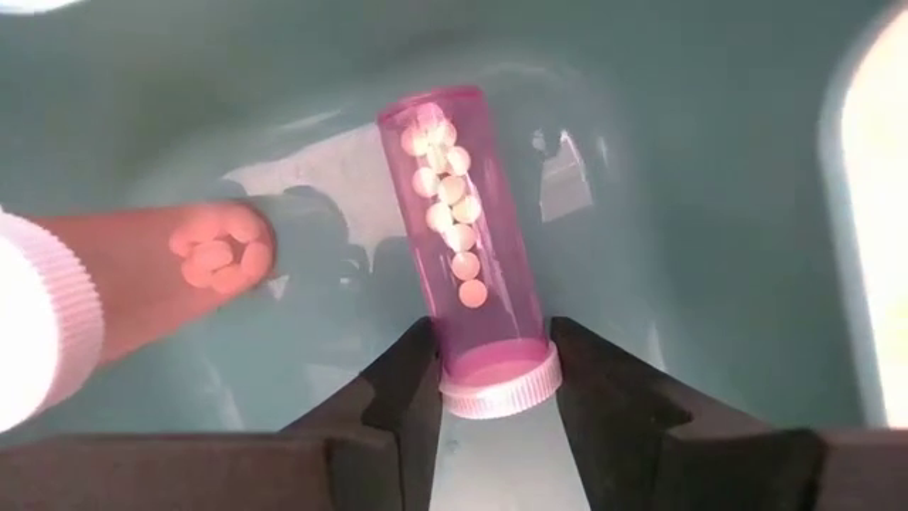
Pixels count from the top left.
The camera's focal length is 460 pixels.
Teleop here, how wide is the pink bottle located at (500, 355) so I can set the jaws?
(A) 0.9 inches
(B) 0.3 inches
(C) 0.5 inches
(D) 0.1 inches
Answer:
(A) 0.9 inches
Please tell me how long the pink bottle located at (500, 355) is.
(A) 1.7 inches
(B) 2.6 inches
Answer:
(B) 2.6 inches
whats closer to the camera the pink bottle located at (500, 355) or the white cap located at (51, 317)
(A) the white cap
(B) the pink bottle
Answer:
(A) the white cap
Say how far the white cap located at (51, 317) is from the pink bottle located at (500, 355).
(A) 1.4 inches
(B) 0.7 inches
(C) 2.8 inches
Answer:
(C) 2.8 inches
